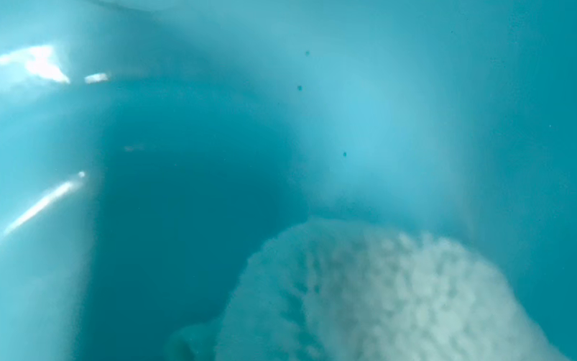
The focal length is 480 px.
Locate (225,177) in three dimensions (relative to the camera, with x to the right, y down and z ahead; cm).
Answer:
(-1.4, 0.0, 10.8)

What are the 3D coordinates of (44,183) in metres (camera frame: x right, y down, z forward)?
(-0.048, 0.001, 0.098)

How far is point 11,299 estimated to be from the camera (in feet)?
0.32

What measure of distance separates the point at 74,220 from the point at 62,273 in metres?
0.01

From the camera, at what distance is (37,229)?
9.8 centimetres

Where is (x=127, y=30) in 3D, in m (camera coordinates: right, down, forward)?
(-0.030, -0.026, 0.097)

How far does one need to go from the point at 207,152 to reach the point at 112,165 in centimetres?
2.0

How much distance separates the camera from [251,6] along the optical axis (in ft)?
0.33

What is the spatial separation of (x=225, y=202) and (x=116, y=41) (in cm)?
3.6

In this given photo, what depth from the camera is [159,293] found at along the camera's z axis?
10.4 centimetres

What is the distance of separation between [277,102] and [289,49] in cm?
1.1

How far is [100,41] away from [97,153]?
0.02 m

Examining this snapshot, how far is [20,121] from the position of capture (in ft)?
0.31

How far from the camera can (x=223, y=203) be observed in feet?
0.35

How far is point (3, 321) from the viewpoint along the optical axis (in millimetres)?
99

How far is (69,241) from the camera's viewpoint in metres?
0.10

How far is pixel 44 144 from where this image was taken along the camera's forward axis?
9.7 cm
